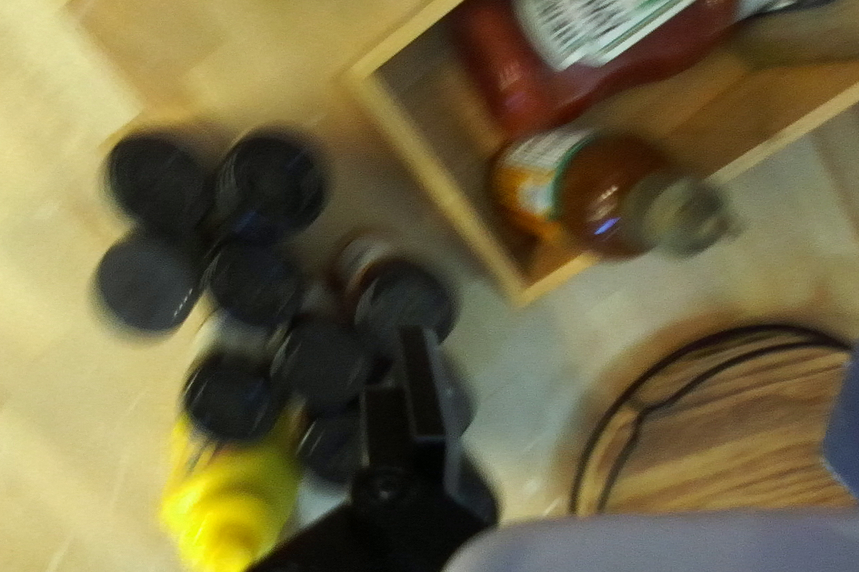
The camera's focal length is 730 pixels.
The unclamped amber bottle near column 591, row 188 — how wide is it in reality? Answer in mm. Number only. 51
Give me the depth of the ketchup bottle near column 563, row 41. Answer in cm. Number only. 33.2
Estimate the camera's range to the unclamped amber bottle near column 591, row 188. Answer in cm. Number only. 30.4
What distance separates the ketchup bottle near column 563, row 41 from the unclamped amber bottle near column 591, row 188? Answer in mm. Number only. 78
